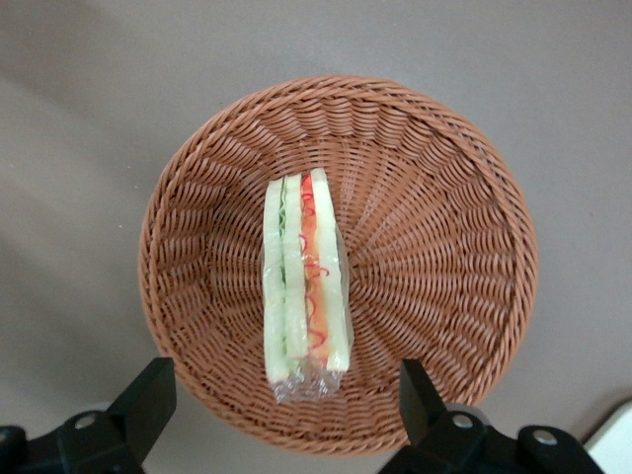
In the gripper frame, how far must I translate up or down so I'm aligned with the basket seen at (444, 248)? Roughly is fine.
2 centimetres up

How big is the sideways gap from the hand to the basket seen at (444, 248), and which way? Roughly is fine.
12 centimetres to the right

Compute the depth of the sandwich seen at (305, 283) in camera coordinates. Roughly is fine.
24 centimetres

Do the fingers need to come up or go down in the wrist cam's view to aim at the sandwich seen at (305, 283)?
up

Going 30 centimetres along the direction the fingers point: short of the basket seen at (444, 248) still?
no

